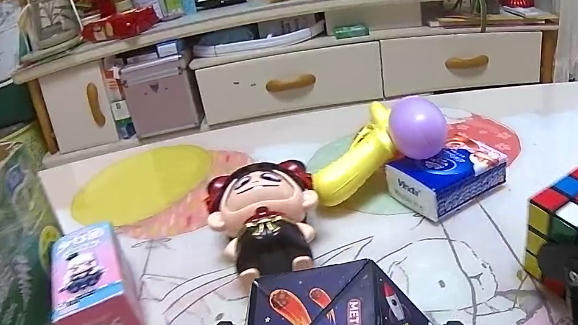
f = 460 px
Sorting the image centre and the cardboard box at 440,185 by x descending, which comes first, the object or the centre? Answer in JSON. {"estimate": "the object"}
If a hook dragged the purple ball horizontally until it lined up with the picture's centre, would it move left or right? Answer in JSON. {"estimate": "left"}
